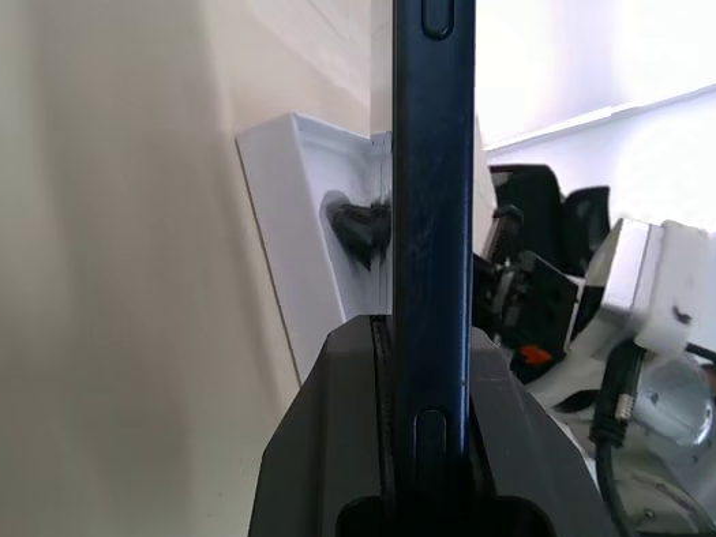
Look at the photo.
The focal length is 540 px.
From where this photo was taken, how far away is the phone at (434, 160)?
Maybe 63 millimetres.
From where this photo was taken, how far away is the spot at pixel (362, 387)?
Maybe 73 millimetres.
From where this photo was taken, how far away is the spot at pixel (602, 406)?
Maybe 177 millimetres.
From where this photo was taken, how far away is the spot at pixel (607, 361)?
Maybe 185 millimetres.
